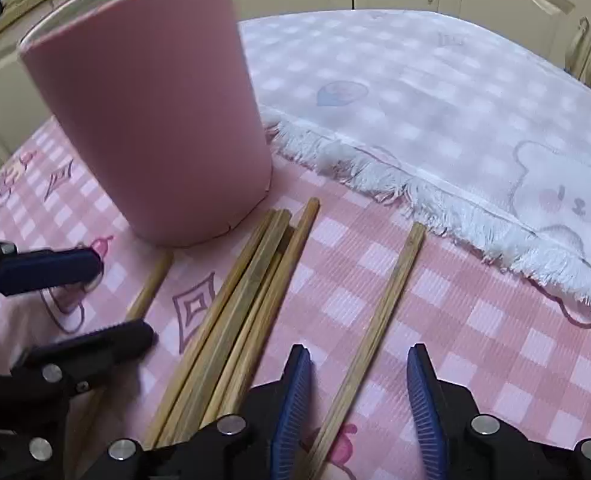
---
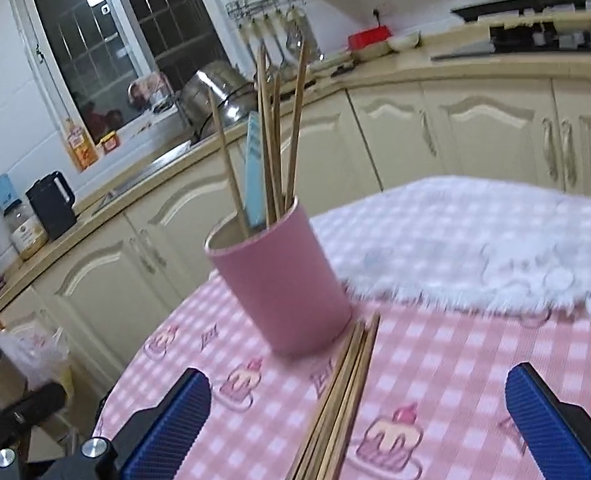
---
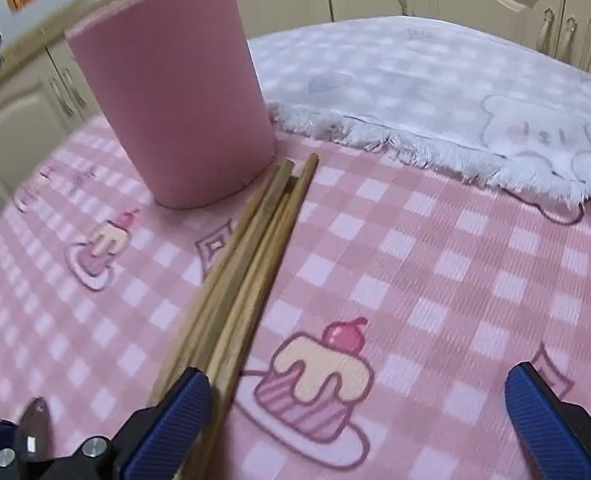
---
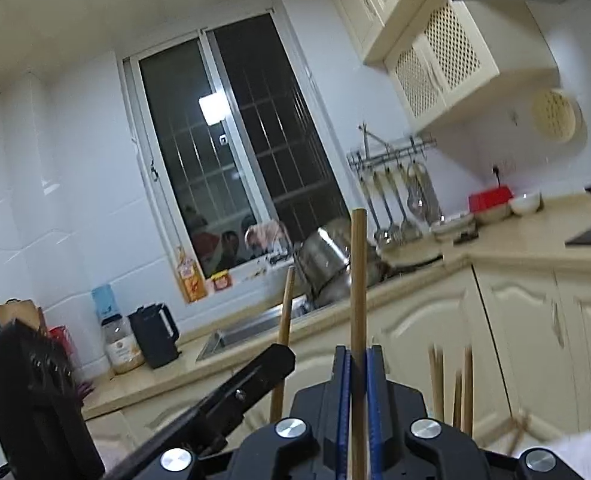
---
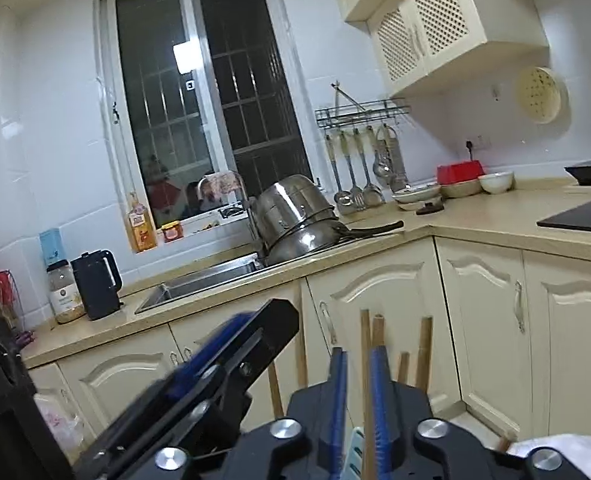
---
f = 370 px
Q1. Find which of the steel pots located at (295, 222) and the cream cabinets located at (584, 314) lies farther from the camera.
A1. the steel pots

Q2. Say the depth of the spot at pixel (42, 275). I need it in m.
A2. about 1.355 m

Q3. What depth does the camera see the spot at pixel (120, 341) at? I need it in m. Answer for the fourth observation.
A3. about 1.477 m

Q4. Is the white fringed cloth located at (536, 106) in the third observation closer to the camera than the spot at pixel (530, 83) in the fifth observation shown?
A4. yes

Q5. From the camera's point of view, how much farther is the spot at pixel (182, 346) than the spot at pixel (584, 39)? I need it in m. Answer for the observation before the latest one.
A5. about 0.750 m

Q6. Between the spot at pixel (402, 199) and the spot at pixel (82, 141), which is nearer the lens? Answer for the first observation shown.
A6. the spot at pixel (82, 141)

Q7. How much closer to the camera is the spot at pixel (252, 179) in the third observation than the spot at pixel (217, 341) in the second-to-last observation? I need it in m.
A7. 1.227 m

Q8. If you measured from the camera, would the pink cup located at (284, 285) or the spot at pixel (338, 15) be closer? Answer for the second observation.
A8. the pink cup located at (284, 285)

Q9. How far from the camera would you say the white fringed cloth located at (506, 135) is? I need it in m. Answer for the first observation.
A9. about 0.173 m

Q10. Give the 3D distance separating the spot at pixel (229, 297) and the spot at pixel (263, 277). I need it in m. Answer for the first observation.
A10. about 0.016 m

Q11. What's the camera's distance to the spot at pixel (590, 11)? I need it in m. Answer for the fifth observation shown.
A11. about 0.737 m

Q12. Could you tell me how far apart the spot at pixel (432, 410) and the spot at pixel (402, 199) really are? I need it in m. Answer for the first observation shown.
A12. about 0.100 m

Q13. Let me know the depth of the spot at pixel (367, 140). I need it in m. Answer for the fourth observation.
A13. about 1.767 m

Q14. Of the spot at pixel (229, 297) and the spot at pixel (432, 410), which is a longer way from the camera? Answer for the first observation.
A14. the spot at pixel (229, 297)

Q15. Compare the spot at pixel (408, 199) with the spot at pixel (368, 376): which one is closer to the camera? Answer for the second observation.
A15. the spot at pixel (368, 376)

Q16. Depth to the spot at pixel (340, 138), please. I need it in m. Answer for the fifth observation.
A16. about 1.677 m

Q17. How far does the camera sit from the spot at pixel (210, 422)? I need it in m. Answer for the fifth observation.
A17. about 0.091 m

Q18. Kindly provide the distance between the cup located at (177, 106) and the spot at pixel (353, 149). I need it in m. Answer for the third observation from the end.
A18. about 0.095 m

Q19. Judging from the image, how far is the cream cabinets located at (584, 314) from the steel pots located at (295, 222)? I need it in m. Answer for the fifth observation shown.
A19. about 0.967 m

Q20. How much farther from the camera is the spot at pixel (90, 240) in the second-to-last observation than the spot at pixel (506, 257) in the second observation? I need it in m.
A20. 1.323 m

